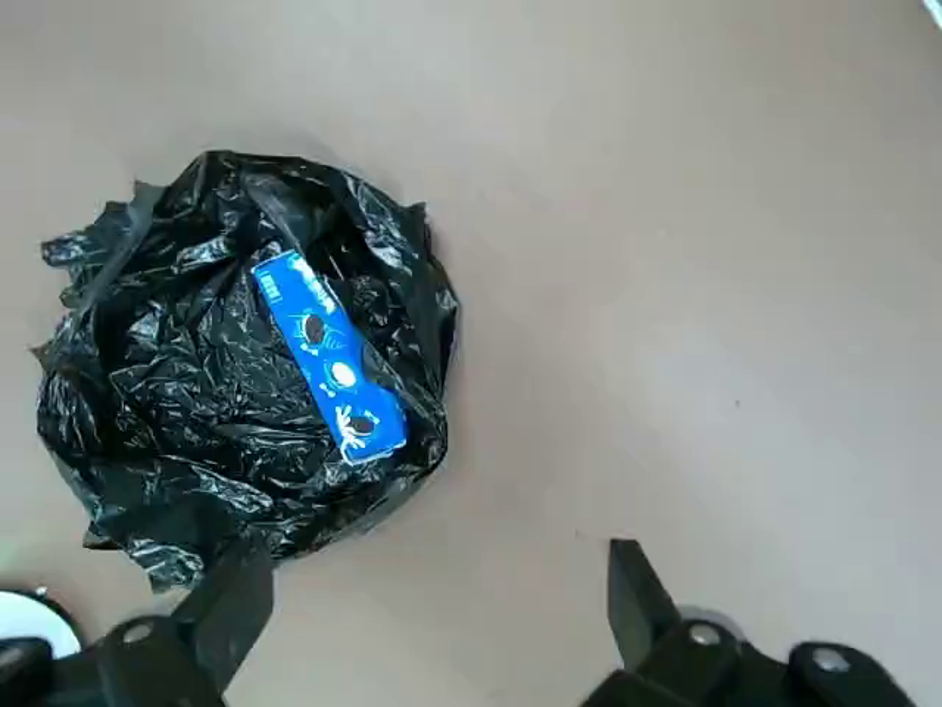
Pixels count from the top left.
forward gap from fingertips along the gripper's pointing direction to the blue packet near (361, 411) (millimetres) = 298
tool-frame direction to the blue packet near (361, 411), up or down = down
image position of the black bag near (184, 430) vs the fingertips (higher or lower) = higher
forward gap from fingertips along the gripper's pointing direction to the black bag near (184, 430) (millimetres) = 354
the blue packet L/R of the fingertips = left
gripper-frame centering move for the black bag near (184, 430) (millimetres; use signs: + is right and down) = [-262, 58]
